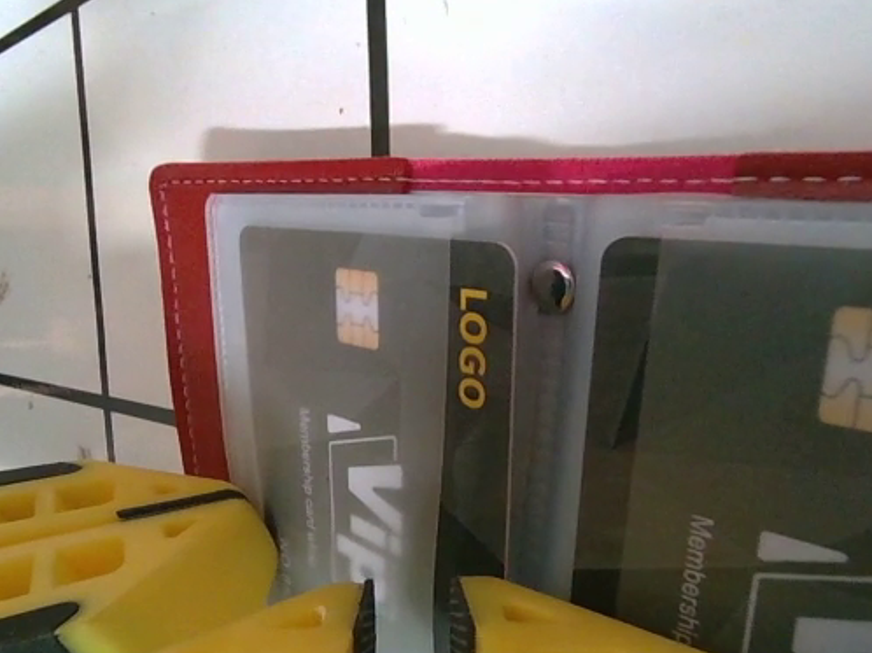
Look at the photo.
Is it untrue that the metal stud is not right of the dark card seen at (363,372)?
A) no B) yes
B) yes

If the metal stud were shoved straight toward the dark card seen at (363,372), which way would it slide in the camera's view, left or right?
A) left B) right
A) left

